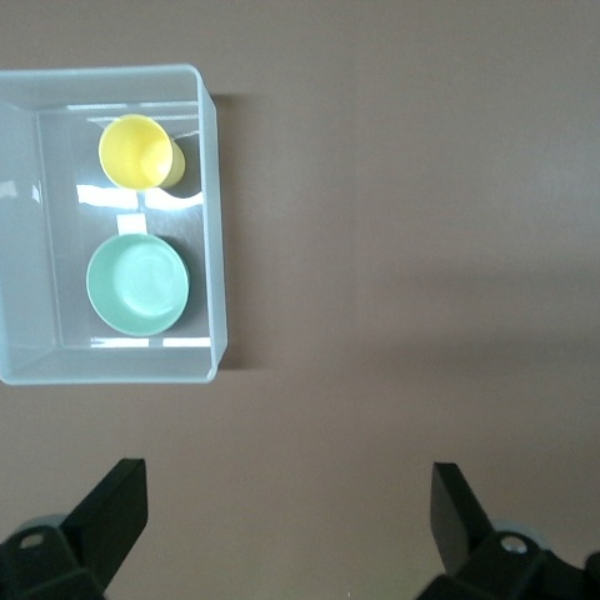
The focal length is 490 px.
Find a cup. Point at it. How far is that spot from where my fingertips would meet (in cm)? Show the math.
Where the fingertips would meet: at (291, 488), depth ≈ 16.4 cm
Cup: at (140, 159), depth ≈ 55.7 cm
Ahead = object depth − fingertip depth = 55.7 − 16.4 = 39.3 cm
Right of the fingertips ≈ -19.9 cm
Down from the fingertips ≈ -23.1 cm
Total distance = √(ahead² + right² + down²) = √(39.3² + (-19.9)² + (-23.1)²) = 49.7 cm
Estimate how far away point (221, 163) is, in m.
0.578
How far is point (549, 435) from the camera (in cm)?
62.0
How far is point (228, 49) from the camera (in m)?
0.558
